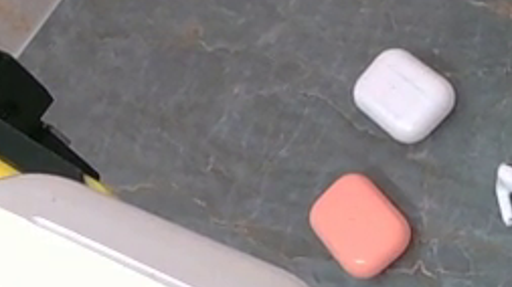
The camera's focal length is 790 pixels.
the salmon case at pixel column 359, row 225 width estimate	6 centimeters
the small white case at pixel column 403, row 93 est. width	6 centimeters
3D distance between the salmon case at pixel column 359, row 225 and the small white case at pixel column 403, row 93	8 centimeters
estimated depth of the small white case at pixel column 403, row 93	46 centimeters
